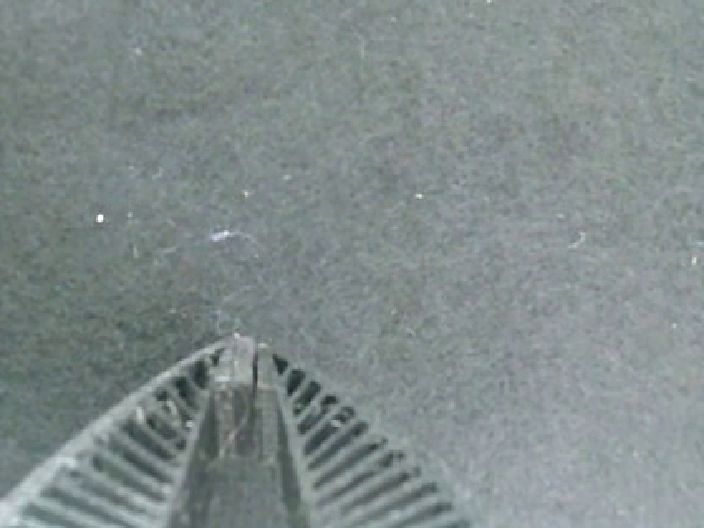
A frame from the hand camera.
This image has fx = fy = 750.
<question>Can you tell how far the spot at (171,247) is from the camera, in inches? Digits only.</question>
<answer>5.5</answer>
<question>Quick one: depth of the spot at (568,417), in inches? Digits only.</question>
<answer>5.8</answer>
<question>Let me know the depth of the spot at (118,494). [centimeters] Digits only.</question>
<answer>9.1</answer>
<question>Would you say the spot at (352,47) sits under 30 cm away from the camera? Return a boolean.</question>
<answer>True</answer>
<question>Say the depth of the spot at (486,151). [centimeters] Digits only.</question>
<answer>14.8</answer>
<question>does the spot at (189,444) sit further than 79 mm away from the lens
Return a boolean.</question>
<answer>True</answer>
